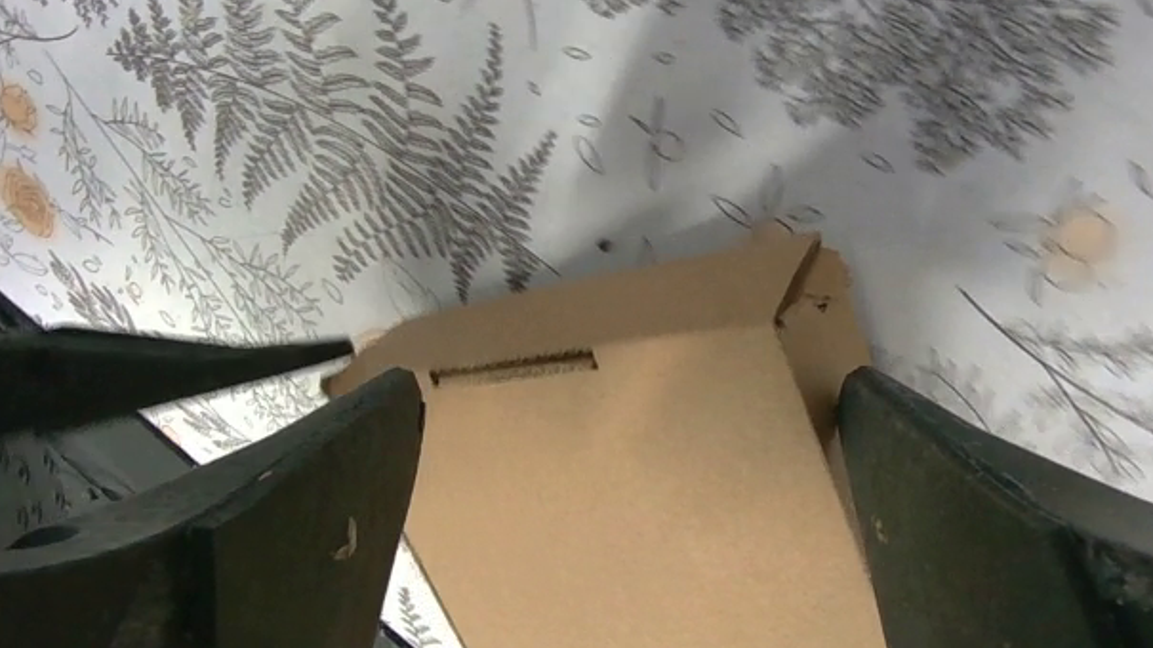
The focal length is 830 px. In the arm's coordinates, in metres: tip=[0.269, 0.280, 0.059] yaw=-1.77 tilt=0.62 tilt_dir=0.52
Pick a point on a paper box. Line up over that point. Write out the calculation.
Paper box: pixel (633, 534)
Going straight down, the gripper lands at: (668, 340)
Offset right in the picture ≈ -0.006 m
Offset up in the picture ≈ -0.049 m
Picture right, in the arm's axes = (cos(yaw), sin(yaw)) = (cos(-1.77), sin(-1.77)) = (-0.198, -0.980)
Picture up, in the arm's axes = (-sin(yaw), cos(yaw)) = (0.980, -0.198)
Move = offset right × picture right + offset up × picture up = -0.006 × (-0.198, -0.980) + (-0.049) × (0.980, -0.198) = (-0.047, 0.016) m
Goal = tip + move = (0.269, 0.280) + (-0.047, 0.016) = (0.222, 0.296) m
Length of the move = √((-0.047)² + 0.016²) = 0.050 m
Lined up before the move (within 0.02 m)? 0.050 ≥ 0.02, so no
